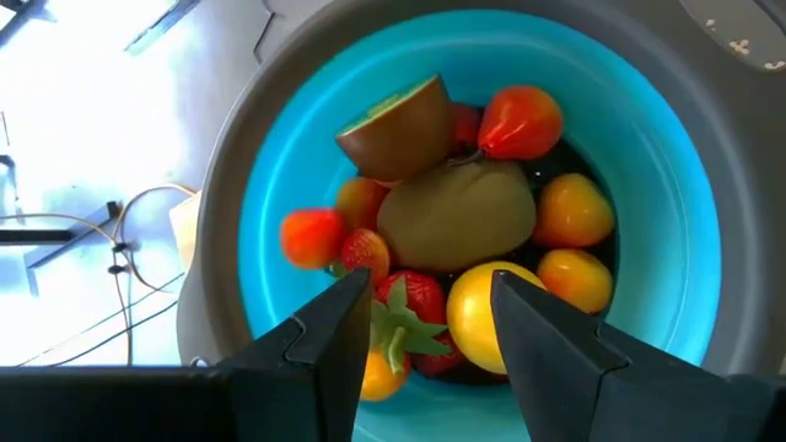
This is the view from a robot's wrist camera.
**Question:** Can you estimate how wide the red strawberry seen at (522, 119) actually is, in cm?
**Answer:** 3.1 centimetres.

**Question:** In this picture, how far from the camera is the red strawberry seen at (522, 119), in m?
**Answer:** 0.151 metres.

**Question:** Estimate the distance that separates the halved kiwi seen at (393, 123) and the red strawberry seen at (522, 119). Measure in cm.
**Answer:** 4.9 centimetres.

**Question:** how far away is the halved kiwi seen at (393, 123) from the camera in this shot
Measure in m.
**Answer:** 0.147 metres.

